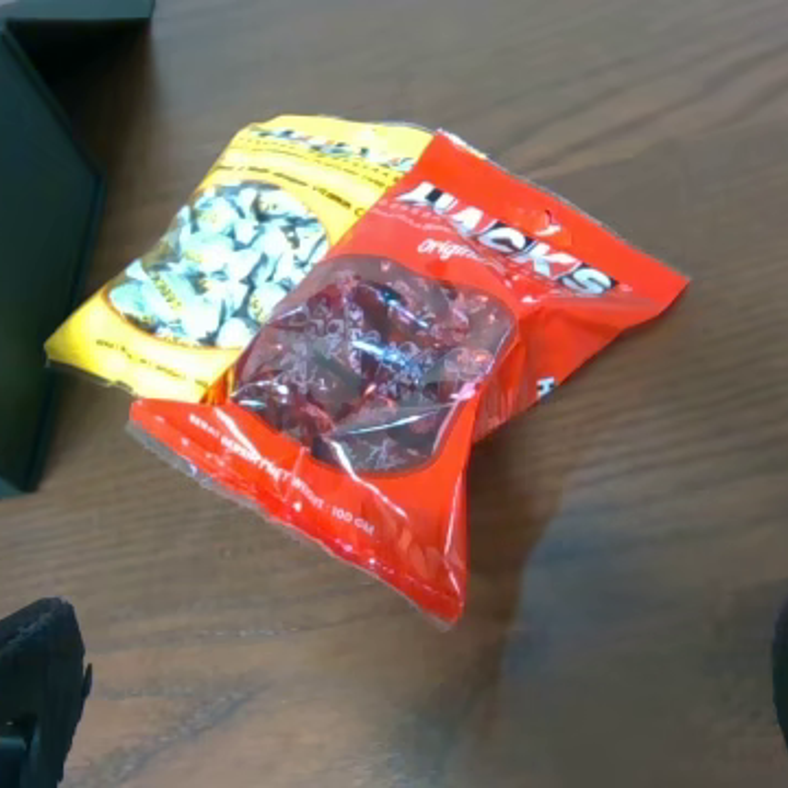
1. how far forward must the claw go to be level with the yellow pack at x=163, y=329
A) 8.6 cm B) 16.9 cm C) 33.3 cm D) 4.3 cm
B) 16.9 cm
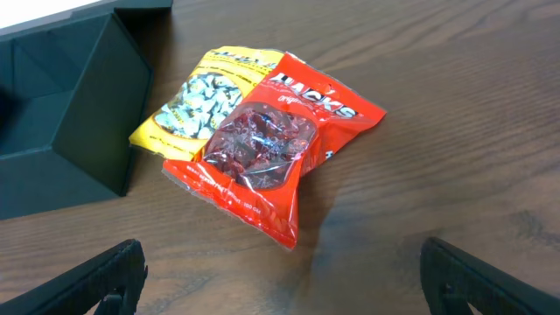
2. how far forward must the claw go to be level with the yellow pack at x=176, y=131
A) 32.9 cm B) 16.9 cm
B) 16.9 cm
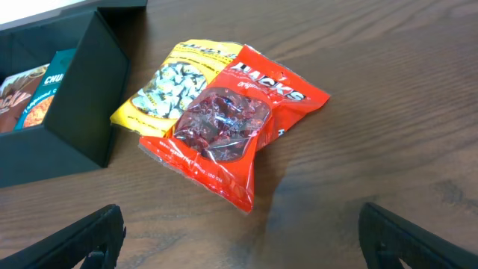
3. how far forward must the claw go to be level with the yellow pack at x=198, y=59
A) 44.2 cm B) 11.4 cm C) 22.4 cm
C) 22.4 cm
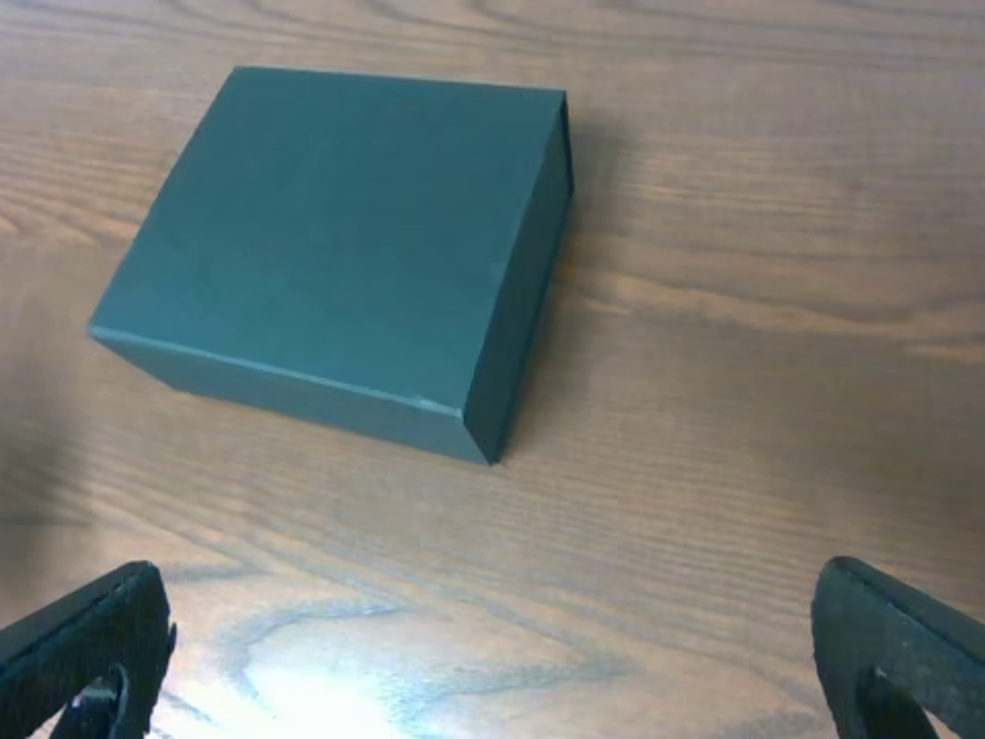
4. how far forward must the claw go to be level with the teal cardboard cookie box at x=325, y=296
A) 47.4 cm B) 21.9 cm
B) 21.9 cm
